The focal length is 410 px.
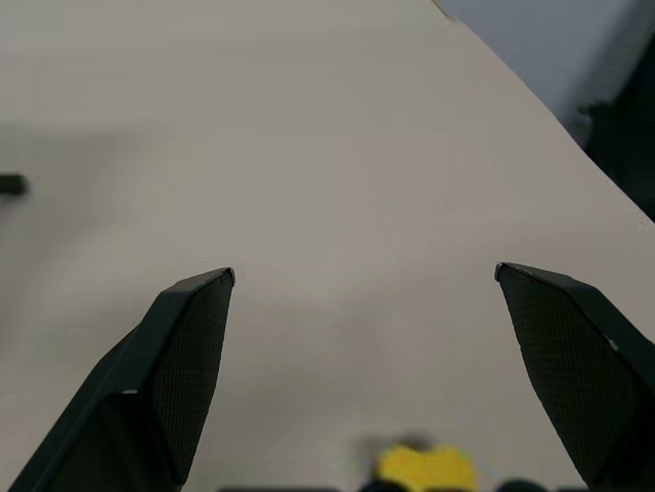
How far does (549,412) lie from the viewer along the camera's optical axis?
0.082 metres

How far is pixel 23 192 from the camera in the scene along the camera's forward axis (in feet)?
0.794

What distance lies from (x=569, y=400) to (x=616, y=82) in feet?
3.749

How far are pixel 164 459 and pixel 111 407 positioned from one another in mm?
15

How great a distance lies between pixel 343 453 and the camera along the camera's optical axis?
6.00 inches

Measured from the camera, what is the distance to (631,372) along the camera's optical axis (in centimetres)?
6.1

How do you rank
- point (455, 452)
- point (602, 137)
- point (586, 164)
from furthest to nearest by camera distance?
point (602, 137) > point (586, 164) > point (455, 452)

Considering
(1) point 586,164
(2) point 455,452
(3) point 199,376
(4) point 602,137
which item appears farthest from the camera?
(4) point 602,137

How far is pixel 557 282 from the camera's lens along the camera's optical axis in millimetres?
81

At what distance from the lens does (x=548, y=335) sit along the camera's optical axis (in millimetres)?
82

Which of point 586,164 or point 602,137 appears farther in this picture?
point 602,137

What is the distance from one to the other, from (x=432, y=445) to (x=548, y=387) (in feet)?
0.277

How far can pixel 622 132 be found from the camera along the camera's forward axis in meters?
0.902

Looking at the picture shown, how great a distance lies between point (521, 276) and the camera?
93 mm

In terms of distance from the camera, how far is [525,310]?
9.2 cm

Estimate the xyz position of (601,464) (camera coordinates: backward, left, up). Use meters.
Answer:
(-0.067, -0.046, -0.036)

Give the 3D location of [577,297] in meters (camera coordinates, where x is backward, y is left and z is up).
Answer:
(-0.075, -0.047, -0.010)

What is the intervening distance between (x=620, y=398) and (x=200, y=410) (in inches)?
2.87

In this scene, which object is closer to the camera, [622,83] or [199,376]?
[199,376]

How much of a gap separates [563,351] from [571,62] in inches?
43.03

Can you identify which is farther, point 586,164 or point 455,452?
point 586,164

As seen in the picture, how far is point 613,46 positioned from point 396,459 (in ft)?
3.733

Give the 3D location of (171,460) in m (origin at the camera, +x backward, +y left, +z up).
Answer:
(-0.067, 0.025, -0.036)
